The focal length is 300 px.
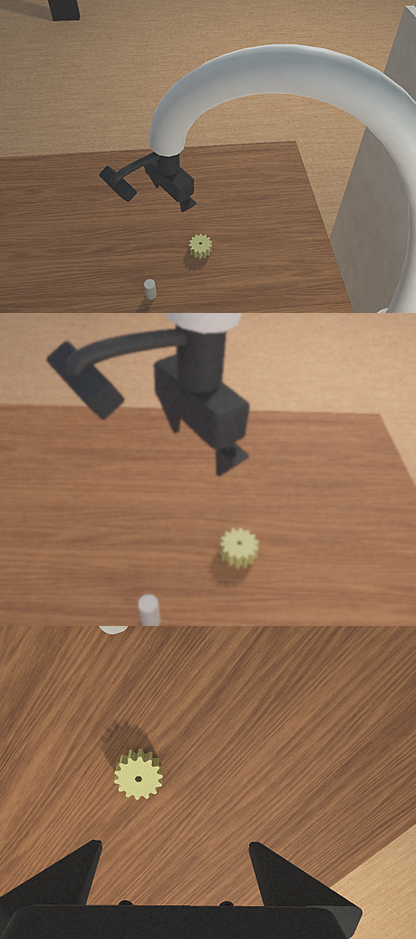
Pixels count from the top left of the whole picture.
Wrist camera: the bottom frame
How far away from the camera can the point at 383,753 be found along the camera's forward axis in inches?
15.00

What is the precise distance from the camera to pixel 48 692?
0.929 feet

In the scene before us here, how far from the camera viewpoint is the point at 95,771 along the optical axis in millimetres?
331

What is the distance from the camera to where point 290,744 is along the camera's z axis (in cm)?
35.5

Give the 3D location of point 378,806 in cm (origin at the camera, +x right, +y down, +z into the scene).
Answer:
(22.3, 3.1, 42.0)

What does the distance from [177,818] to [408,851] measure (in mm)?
1558

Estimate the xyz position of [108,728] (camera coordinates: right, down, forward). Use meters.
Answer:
(-0.108, -0.057, 0.311)

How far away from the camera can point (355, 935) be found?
182.7 cm

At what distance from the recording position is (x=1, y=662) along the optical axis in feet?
0.87

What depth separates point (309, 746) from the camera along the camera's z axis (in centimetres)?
36.0

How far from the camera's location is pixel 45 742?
0.31 meters

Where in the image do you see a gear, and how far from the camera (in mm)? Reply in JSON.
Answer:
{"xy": [138, 768], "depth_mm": 314}
